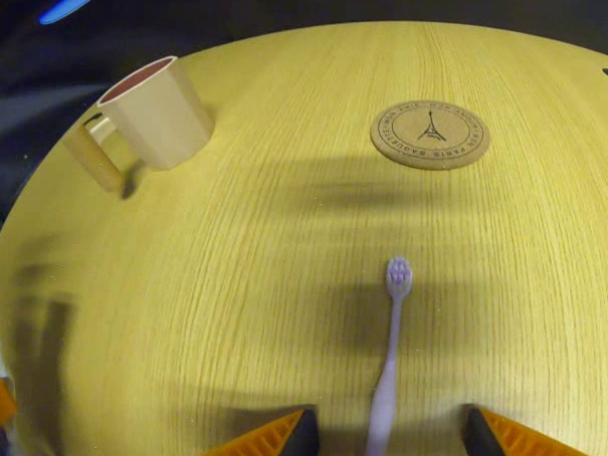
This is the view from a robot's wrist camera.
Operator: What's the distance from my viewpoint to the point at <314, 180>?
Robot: 8.6 inches
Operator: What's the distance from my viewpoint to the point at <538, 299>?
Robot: 5.2 inches
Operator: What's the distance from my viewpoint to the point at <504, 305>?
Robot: 5.4 inches
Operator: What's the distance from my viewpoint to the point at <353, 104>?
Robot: 10.4 inches
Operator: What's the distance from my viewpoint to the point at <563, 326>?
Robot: 4.7 inches
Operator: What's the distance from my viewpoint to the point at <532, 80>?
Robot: 10.1 inches
